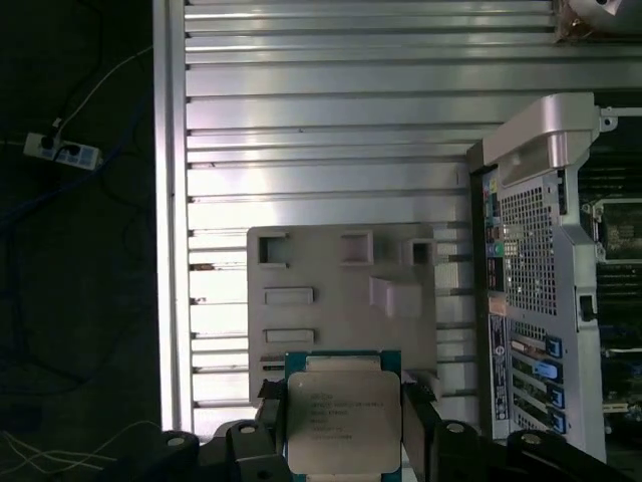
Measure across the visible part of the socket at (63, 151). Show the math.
True size ≈ 24.7 cm
Opposite edges: (26, 143), (102, 161)
Size in pixels = √((102 − 26)² + (161 − 143)²) = 78 px
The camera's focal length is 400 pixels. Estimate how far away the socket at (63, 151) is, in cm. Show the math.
Depth = focal length × true size / size in pixels = 400 × 24.7 / 78 = 126.7 cm
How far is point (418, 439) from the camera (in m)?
0.119
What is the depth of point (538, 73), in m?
0.481
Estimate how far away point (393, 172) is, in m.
0.472
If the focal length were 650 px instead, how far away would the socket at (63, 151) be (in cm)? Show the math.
Depth = focal length × true size / size in pixels = 650 × 24.7 / 78 = 205.8 cm
